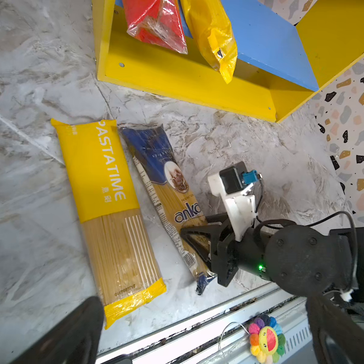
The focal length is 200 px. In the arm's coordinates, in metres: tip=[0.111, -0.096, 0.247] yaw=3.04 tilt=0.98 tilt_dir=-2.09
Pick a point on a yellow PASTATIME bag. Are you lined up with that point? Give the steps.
Yellow PASTATIME bag: at (108, 205)
Going straight down, the gripper lands at: (117, 294)
Gap right in the picture ≈ -0.030 m
Gap up in the picture ≈ 0.108 m
Picture right, in the arm's axes = (cos(yaw), sin(yaw)) = (cos(3.04), sin(3.04)) = (-0.995, 0.101)
Picture up, in the arm's axes = (-sin(yaw), cos(yaw)) = (-0.101, -0.995)
Move = gap right × picture right + gap up × picture up = -0.030 × (-0.995, 0.101) + 0.108 × (-0.101, -0.995) = (0.019, -0.110) m
Goal = tip + move = (0.111, -0.096) + (0.019, -0.110) = (0.130, -0.206) m
Length of the move = √(0.019² + (-0.110)²) = 0.112 m
Lined up (within 0.02 m)? 0.112 ≥ 0.02, so no
